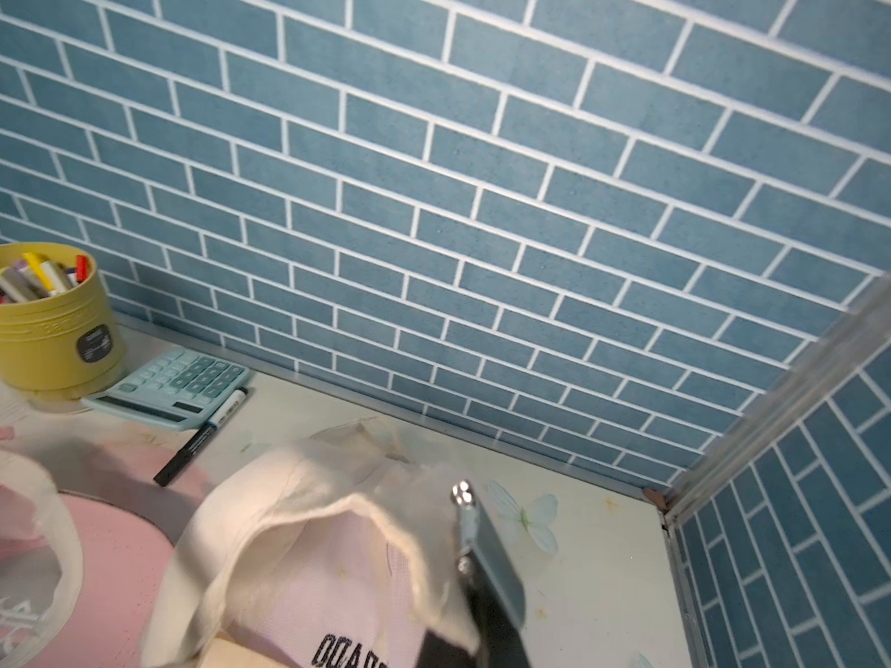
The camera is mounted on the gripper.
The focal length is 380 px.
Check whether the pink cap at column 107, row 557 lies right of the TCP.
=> no
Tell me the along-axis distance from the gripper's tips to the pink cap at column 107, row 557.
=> Roughly 16.7 cm ahead of the tips.
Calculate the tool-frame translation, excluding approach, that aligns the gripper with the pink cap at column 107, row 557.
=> Go 32.7 cm left and 22.5 cm down.
